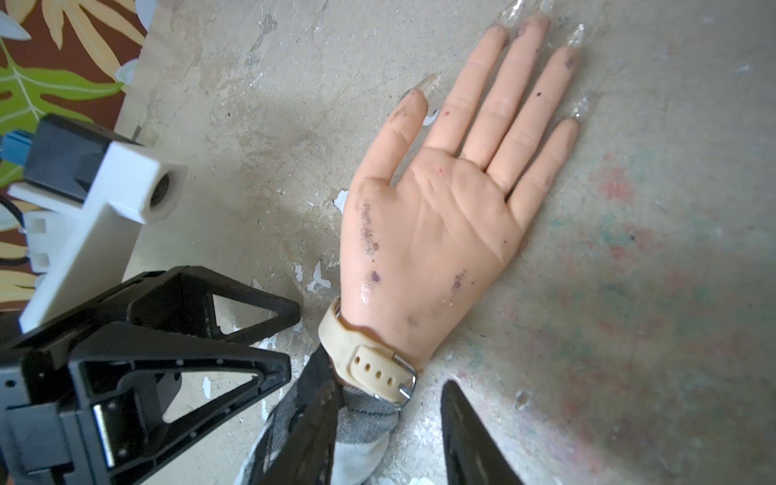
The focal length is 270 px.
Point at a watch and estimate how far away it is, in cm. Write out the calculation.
Position in the image: (367, 364)
Endpoints: (321, 320), (407, 401)
Span in the image = √((407 − 321)² + (401 − 320)²) = 118 px
Actual span ≈ 5.5 cm
Distance = focal length × actual span / span in the image = 270 × 5.5 / 118 = 12.6 cm
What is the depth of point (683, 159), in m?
0.12
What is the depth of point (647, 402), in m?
0.11
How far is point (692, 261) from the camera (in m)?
0.11
